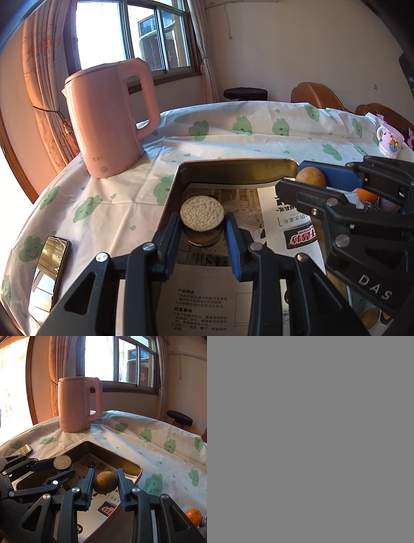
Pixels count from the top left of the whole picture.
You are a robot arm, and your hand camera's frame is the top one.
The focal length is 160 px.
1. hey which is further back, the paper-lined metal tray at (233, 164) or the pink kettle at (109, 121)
the pink kettle
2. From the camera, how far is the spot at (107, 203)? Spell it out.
two hundred eighteen millimetres
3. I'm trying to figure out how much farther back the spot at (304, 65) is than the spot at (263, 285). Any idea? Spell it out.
one thousand four hundred forty-two millimetres
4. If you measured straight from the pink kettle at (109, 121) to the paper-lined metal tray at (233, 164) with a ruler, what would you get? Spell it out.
two hundred twenty-five millimetres
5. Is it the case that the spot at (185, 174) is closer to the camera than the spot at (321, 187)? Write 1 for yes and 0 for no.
0
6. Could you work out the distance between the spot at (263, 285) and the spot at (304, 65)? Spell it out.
two thousand six hundred thirty millimetres
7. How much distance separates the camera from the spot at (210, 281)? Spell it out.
one hundred twenty millimetres
